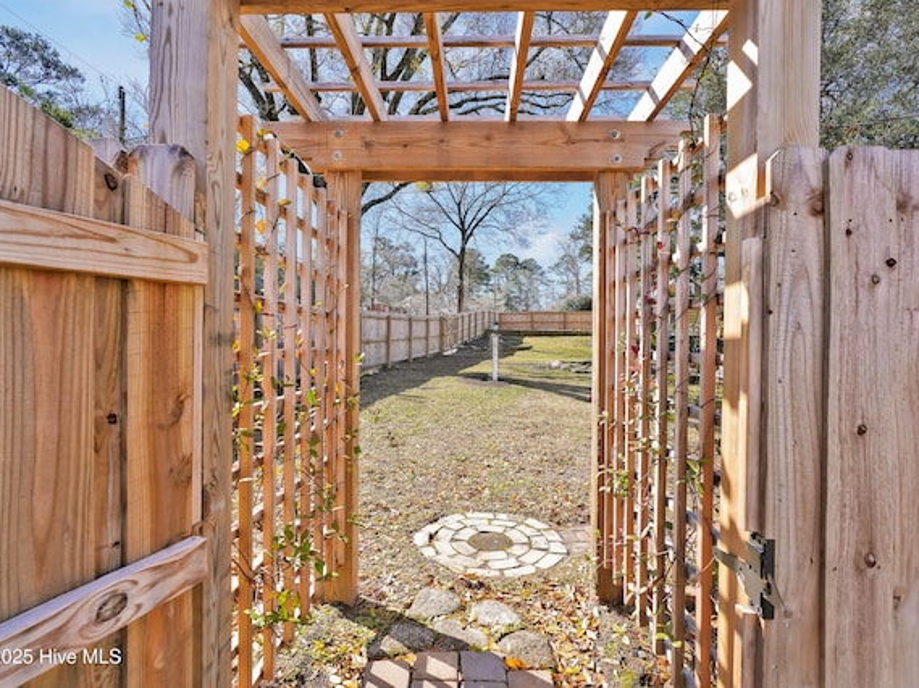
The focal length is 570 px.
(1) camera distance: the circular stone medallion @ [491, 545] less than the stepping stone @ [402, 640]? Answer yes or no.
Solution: no
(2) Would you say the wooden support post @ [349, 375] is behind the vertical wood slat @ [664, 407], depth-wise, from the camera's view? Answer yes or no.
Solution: yes
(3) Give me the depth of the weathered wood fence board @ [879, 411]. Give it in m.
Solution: 1.250
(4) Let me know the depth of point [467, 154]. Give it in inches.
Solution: 100.1
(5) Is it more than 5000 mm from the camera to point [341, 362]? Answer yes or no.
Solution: no
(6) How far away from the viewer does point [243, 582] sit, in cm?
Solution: 188.9
